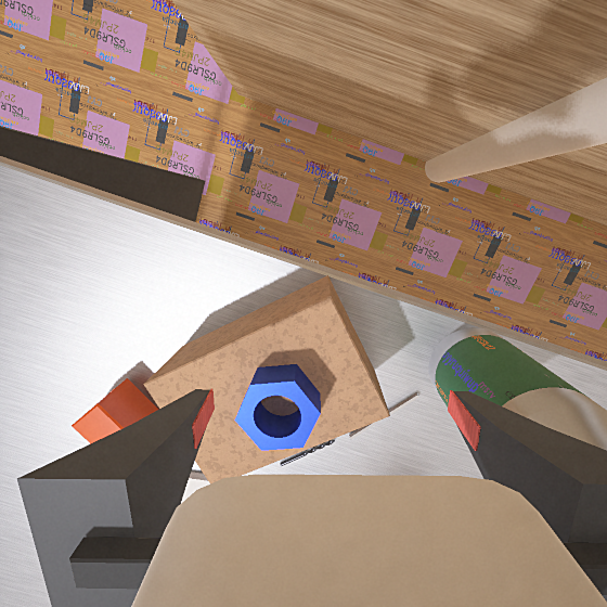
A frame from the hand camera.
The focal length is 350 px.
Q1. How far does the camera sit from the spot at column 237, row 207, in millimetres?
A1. It's 1092 millimetres away.

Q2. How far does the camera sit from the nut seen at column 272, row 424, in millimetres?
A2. It's 190 millimetres away.

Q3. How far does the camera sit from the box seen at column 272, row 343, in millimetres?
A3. It's 188 millimetres away.

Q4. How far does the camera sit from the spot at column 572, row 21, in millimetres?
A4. It's 320 millimetres away.

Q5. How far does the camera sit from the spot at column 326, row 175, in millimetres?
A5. It's 1055 millimetres away.

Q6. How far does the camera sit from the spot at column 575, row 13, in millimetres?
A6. It's 311 millimetres away.

